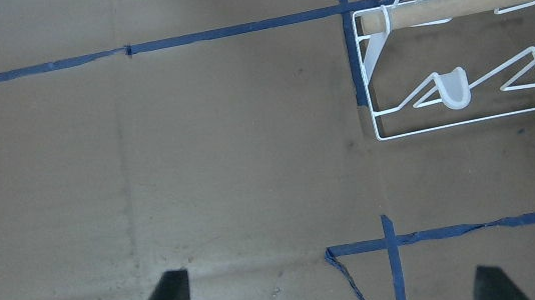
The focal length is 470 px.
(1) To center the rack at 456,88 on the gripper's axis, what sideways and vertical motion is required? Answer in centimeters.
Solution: 9.3 centimeters to the right, then 5.6 centimeters up.
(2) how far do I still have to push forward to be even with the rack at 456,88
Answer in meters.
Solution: Approximately 0.150 meters.
